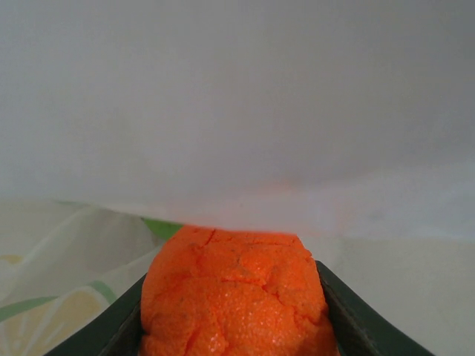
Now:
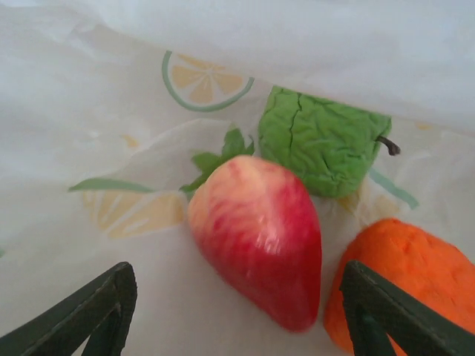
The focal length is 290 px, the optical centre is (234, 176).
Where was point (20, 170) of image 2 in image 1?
out of view
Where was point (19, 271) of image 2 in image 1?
out of view
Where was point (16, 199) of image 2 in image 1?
out of view
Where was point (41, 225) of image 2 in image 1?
out of view
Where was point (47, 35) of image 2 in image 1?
out of view
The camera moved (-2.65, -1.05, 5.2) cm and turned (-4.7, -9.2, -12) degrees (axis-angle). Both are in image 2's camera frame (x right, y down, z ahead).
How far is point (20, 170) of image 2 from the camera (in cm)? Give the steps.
In image 1: out of view, so can't triangulate
Depth ≈ 16.4 cm
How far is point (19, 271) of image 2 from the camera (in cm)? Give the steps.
In image 1: out of view, so can't triangulate
Depth ≈ 13.7 cm
